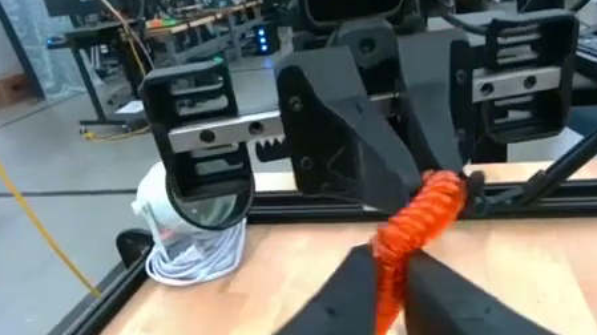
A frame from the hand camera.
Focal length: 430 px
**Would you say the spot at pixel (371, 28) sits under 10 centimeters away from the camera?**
No.

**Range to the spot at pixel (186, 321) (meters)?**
0.501 meters.

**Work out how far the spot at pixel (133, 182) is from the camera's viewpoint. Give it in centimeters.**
319.0 centimeters.

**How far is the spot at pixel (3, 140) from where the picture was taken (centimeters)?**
475.7 centimeters.

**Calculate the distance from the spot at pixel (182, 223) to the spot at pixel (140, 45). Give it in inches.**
162.7 inches.

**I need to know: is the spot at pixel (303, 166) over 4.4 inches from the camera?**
Yes.

